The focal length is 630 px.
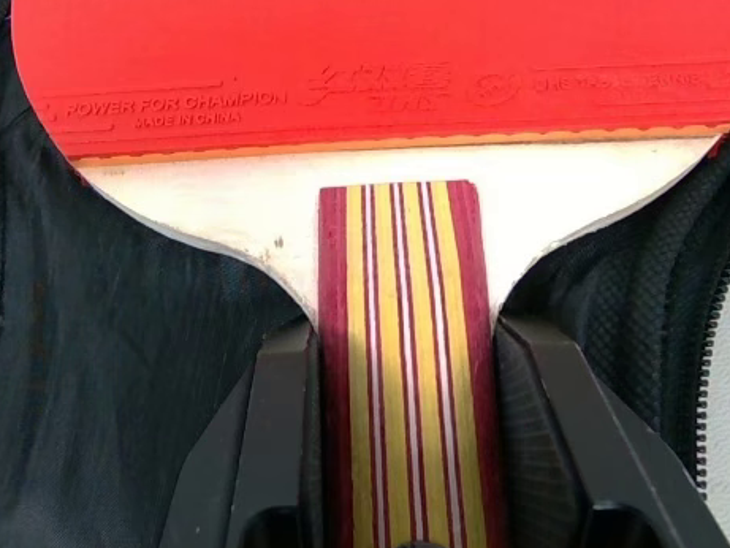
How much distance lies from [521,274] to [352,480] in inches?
1.56

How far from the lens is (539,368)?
0.071 metres

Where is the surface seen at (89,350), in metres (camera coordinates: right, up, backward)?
(-0.050, -0.014, -0.110)

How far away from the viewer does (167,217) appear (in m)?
0.101

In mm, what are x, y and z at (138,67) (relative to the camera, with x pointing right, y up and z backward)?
(-41, 37, -110)

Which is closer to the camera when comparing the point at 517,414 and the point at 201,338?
the point at 517,414

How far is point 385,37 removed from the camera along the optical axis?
0.361 feet

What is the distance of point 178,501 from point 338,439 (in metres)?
0.023

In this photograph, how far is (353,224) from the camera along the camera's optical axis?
0.095m

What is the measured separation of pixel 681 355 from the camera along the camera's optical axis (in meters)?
0.109

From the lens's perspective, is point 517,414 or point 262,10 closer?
point 517,414

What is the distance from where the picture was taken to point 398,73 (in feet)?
0.354

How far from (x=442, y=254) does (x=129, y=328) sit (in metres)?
0.060

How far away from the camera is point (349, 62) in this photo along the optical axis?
109 mm

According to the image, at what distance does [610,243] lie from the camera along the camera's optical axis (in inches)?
4.31

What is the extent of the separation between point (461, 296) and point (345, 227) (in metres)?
0.021

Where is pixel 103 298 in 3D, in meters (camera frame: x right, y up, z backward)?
(-0.049, -0.005, -0.115)

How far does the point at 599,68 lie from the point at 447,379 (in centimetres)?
6.3

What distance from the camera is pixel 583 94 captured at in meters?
0.107

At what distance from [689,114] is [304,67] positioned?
66 mm
